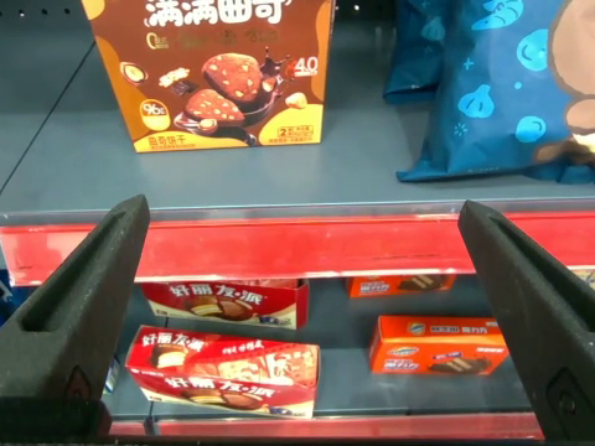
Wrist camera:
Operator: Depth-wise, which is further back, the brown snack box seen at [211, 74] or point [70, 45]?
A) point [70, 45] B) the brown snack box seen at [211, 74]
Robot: A) point [70, 45]
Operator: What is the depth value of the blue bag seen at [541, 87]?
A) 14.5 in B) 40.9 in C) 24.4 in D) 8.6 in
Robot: D) 8.6 in
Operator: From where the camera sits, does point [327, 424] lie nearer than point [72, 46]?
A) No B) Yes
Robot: A) No
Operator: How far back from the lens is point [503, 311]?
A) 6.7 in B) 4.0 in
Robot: B) 4.0 in
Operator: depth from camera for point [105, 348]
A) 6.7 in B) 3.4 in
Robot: B) 3.4 in
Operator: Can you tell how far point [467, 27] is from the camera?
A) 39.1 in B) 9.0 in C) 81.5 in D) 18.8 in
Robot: B) 9.0 in
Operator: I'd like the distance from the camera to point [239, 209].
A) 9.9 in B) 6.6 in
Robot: A) 9.9 in
